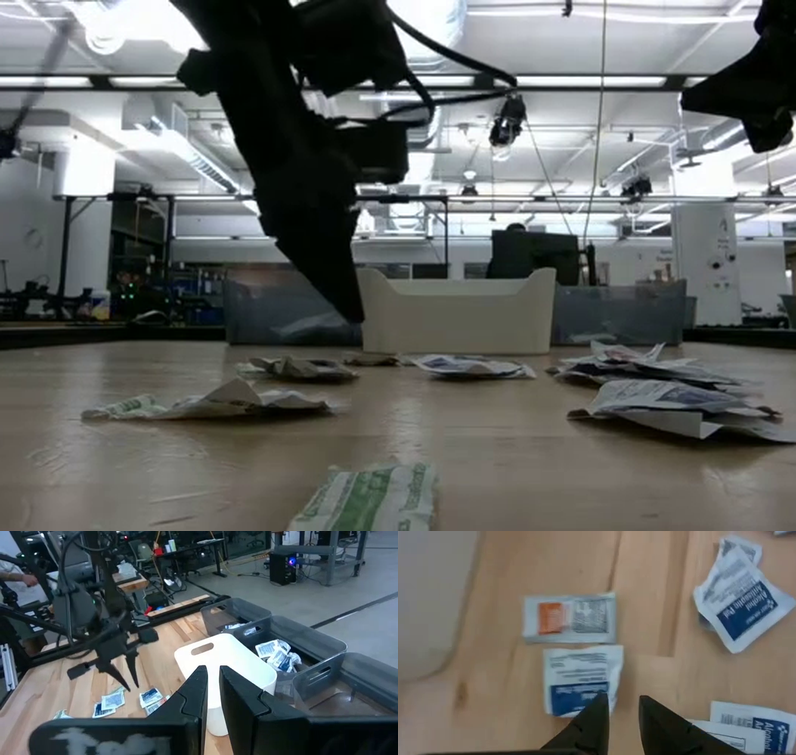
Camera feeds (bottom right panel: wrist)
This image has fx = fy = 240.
[request] How much is the width of the tilted blue-banded packet at 741,597?
[reply] approx. 2.0 inches
[request] Depth reading at the tilted blue-banded packet at 741,597?
[reply] approx. 5.7 inches
[request] Tell me the distance from the viewpoint to the flat white packet at 582,679.
[reply] approx. 5.9 inches
